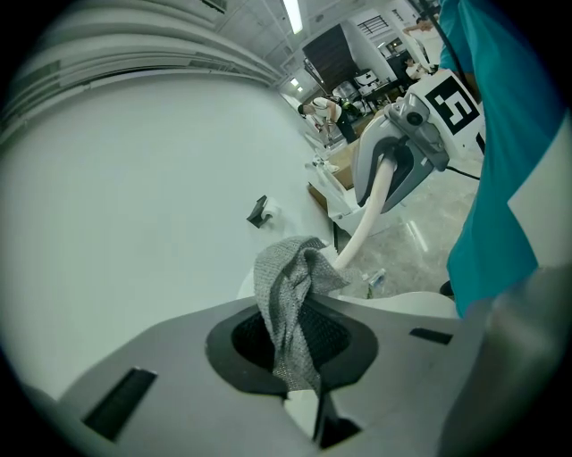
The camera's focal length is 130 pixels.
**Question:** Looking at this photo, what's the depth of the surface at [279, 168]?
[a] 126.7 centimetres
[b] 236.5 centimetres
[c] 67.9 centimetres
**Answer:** [a] 126.7 centimetres

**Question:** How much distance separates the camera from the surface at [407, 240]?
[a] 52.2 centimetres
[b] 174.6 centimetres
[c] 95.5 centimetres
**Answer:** [c] 95.5 centimetres

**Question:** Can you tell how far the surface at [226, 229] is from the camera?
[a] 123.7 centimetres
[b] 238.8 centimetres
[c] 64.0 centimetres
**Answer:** [c] 64.0 centimetres

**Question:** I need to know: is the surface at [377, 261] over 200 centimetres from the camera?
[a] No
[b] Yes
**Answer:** [a] No

